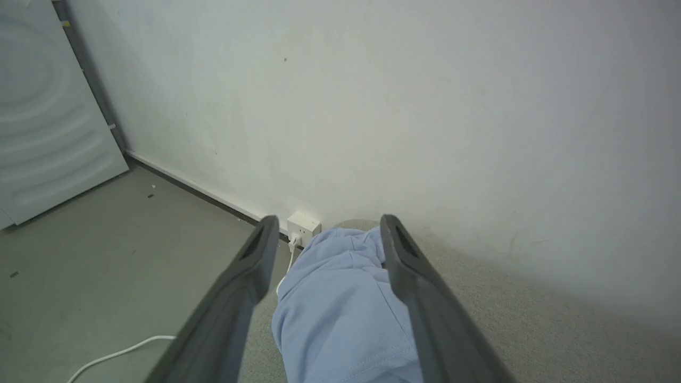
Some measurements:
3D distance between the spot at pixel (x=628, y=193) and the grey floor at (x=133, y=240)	126.3 centimeters.
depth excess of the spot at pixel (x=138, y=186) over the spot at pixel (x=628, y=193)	76.5 centimeters.
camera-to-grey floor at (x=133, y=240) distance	88.8 centimeters.
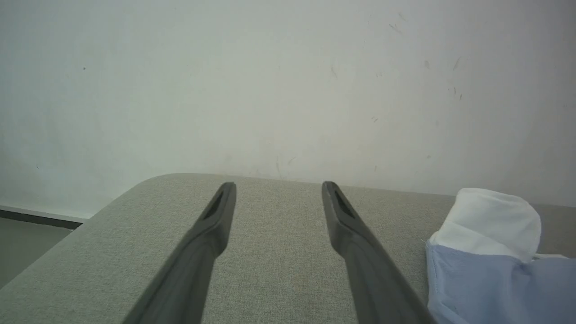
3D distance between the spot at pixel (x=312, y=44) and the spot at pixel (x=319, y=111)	15.1 centimeters.
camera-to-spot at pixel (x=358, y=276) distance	6.5 centimeters.
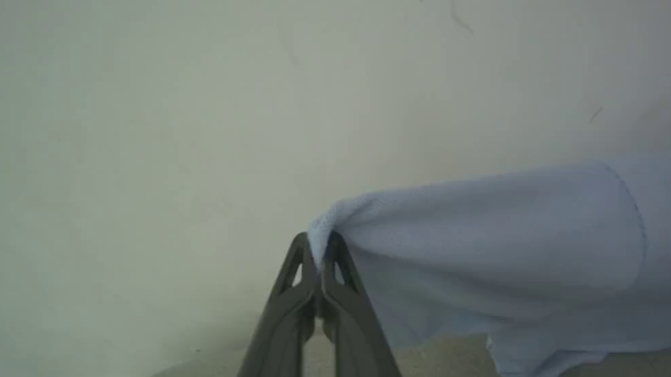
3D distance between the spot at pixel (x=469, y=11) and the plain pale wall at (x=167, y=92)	24.6 centimeters.
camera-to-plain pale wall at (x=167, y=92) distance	28.2 centimeters.
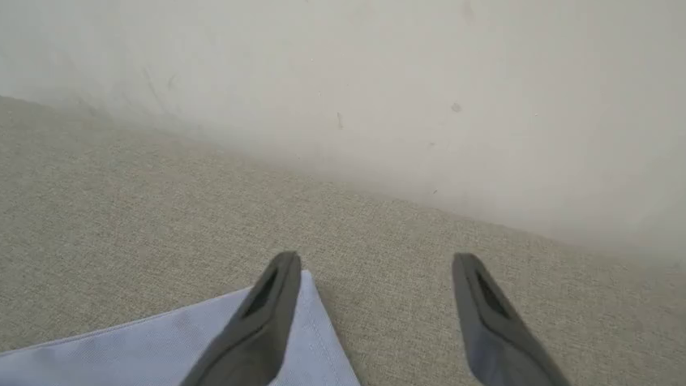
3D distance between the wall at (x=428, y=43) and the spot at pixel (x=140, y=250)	28.7 centimeters.
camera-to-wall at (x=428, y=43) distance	35.8 centimeters.
